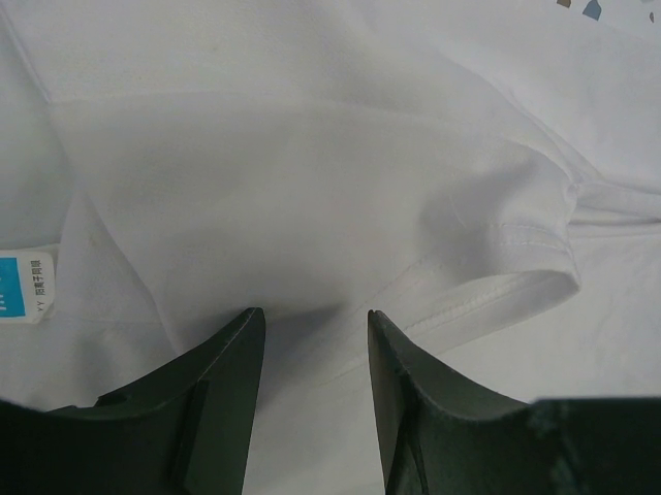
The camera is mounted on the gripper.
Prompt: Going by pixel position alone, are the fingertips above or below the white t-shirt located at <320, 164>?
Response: Below

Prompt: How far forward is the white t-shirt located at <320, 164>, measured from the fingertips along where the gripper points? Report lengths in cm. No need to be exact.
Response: 4 centimetres

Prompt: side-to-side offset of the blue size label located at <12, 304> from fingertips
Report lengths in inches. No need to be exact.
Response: Left: 4 inches

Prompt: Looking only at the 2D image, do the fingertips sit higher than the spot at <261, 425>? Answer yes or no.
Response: Yes

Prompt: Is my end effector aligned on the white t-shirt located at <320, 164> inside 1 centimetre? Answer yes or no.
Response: No

